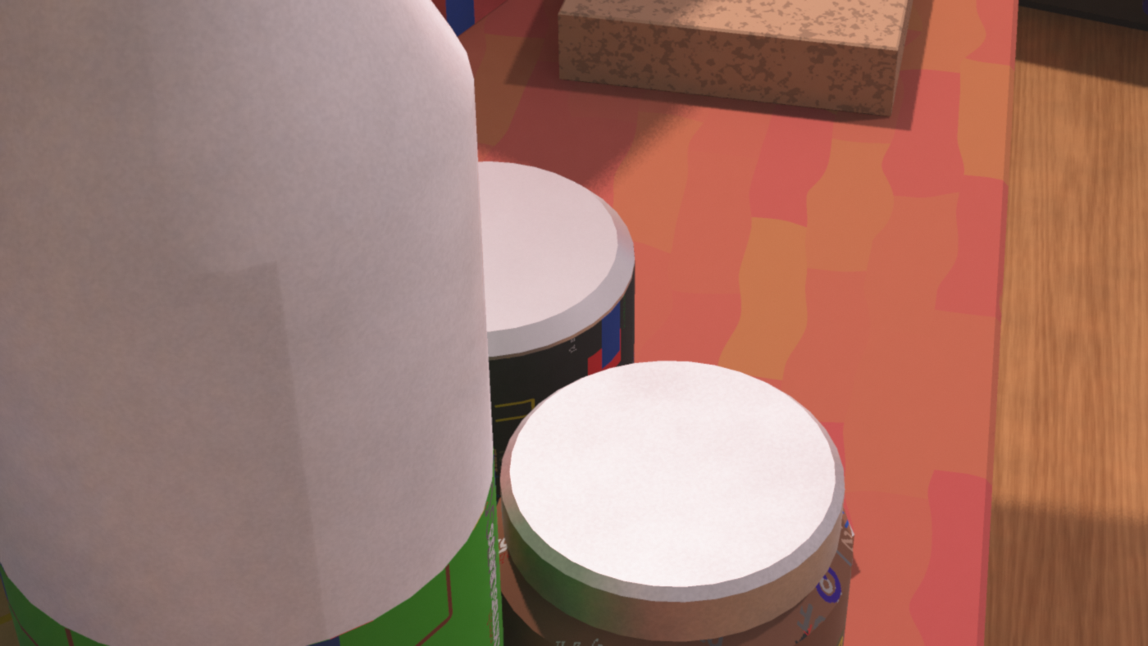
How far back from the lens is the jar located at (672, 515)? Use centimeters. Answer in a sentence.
In this image, the depth of the jar located at (672, 515) is roughly 39.5 cm.
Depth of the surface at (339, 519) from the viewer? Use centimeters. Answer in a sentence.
The photo places the surface at (339, 519) at a depth of 31.3 cm.
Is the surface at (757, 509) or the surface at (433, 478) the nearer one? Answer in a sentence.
Of the surface at (757, 509) and the surface at (433, 478), the lower depth value goes to the surface at (433, 478).
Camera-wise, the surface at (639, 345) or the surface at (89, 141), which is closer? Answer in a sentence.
Between the surface at (89, 141) and the surface at (639, 345), the nearer to the camera turns out to be the surface at (89, 141).
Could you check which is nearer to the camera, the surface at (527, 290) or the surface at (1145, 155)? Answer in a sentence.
Checking the surface at (527, 290) against the surface at (1145, 155), the one with less depth is the surface at (527, 290).
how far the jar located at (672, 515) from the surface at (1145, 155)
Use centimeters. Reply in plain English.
Straight-line distance, the jar located at (672, 515) to the surface at (1145, 155): 181.5 cm.
